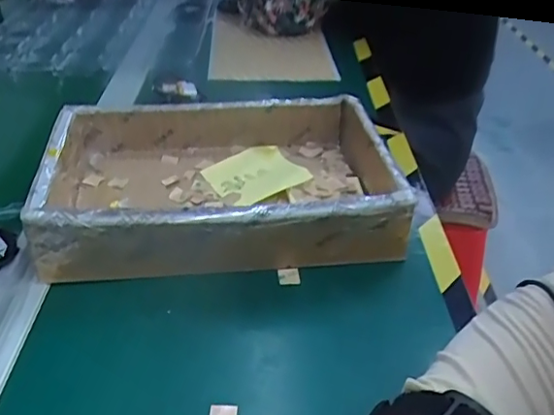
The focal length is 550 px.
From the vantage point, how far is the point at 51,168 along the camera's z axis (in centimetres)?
41.0

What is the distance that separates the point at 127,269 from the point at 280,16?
512mm

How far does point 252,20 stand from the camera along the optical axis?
2.693 feet

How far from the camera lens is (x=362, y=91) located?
721mm

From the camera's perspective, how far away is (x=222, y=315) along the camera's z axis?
0.372 meters

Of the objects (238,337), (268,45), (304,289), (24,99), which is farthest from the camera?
(268,45)

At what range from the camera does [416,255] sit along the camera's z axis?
0.426 meters

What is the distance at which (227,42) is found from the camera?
87.8 cm

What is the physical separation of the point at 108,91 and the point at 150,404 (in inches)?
17.96

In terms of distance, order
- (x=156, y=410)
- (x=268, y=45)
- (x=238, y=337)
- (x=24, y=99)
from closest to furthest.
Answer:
(x=156, y=410) < (x=238, y=337) < (x=24, y=99) < (x=268, y=45)

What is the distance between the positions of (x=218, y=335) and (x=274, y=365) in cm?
4.1

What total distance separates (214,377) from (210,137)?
0.265m

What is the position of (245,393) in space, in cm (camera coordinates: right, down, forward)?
(-1.8, 11.0, 32.5)

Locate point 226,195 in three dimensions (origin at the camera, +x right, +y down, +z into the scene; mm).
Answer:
(-42, -10, 464)

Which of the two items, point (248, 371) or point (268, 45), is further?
point (268, 45)

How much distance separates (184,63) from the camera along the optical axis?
681 millimetres

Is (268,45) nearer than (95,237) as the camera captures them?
No

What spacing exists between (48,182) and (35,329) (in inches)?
4.03

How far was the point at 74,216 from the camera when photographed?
1.182 feet

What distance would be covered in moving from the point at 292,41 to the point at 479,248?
23.88 inches

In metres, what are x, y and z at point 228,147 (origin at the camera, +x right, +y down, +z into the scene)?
(-0.047, -0.057, 0.531)

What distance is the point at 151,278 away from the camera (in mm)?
400

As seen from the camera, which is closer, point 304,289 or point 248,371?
point 248,371
